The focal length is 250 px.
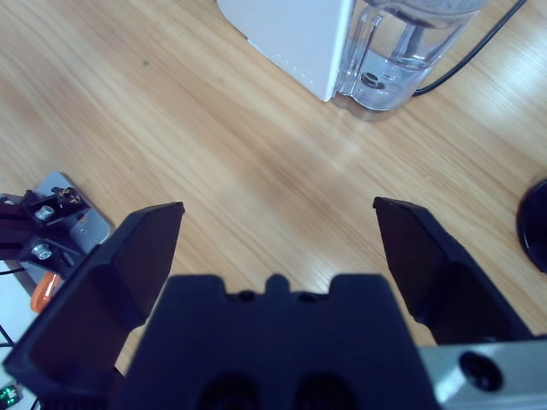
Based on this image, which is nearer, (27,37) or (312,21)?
(312,21)

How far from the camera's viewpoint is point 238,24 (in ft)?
0.949

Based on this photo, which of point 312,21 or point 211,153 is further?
point 211,153

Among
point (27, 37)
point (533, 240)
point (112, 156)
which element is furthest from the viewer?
point (27, 37)

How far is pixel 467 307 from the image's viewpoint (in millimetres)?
69

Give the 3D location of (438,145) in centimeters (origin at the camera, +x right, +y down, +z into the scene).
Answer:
(17.3, -7.8, 27.7)

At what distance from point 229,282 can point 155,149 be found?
7.05 inches

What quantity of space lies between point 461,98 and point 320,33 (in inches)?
7.26

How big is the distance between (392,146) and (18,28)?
21.38 inches

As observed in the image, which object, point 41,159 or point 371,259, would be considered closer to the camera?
point 371,259

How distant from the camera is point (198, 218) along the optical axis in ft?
0.950

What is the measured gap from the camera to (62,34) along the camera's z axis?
1.080 ft

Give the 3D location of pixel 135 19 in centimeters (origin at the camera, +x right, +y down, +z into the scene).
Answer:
(-18.7, -25.6, 32.2)

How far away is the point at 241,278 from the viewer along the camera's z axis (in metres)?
0.279

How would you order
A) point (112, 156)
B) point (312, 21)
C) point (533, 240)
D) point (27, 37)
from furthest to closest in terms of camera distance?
point (27, 37)
point (112, 156)
point (533, 240)
point (312, 21)

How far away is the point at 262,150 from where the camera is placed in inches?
11.48

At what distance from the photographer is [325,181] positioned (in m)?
0.283

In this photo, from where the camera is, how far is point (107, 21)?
32.5 cm

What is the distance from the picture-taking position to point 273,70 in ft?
0.984

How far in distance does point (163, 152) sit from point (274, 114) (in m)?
0.138

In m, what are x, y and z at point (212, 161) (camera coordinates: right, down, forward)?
(-0.079, -0.064, 0.295)

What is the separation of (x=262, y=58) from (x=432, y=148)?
0.221 m

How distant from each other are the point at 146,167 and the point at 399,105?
0.290m
